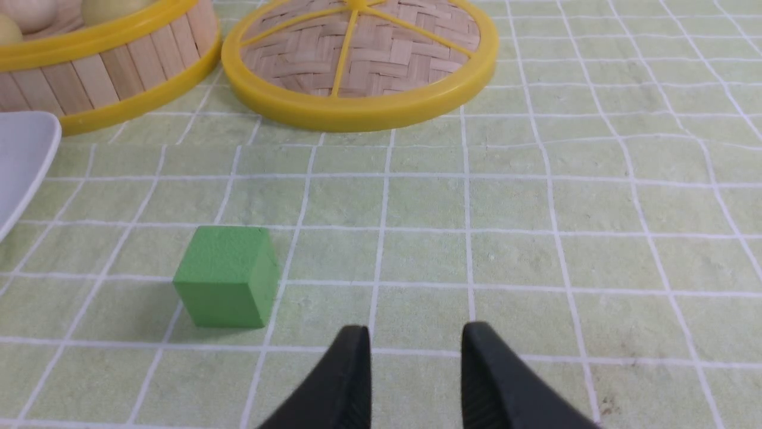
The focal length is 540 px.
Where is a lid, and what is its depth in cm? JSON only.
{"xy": [358, 65], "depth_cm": 38.7}
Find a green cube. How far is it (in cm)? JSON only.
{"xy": [228, 273], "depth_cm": 23.8}
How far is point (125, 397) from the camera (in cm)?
23.6
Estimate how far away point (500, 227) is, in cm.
30.0
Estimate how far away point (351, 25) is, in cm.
41.2
